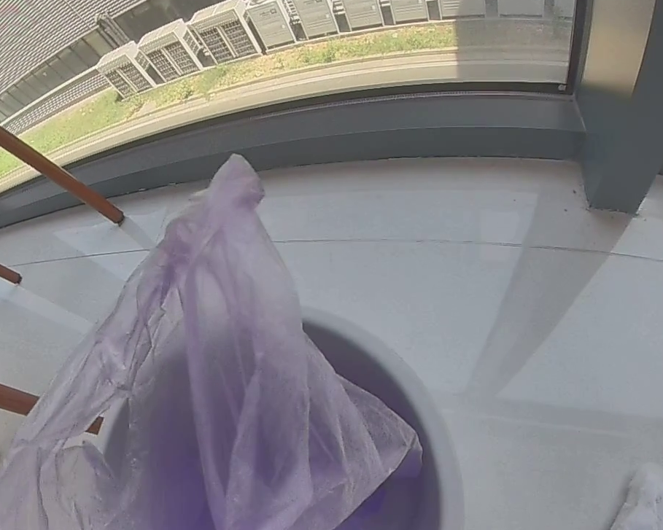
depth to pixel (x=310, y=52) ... 527 mm
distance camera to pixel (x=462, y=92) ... 530 mm
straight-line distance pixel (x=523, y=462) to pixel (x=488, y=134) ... 390 mm
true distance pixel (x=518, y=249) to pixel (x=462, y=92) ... 231 mm
